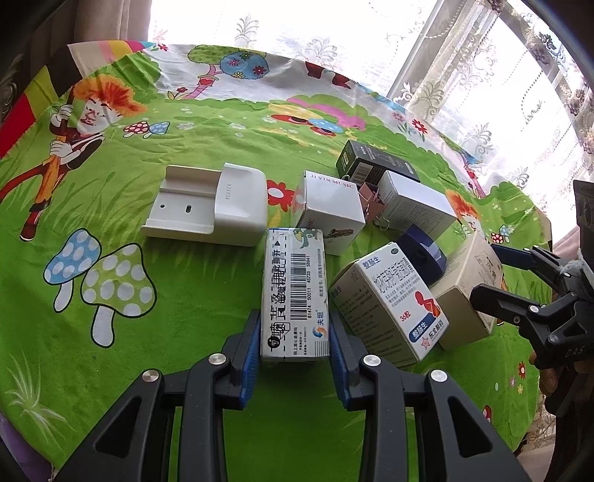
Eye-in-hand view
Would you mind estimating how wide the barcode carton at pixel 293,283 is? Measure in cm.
3.3 centimeters.
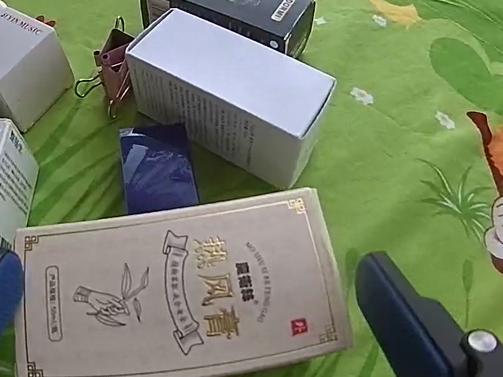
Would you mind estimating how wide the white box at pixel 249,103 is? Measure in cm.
5.0 centimeters.
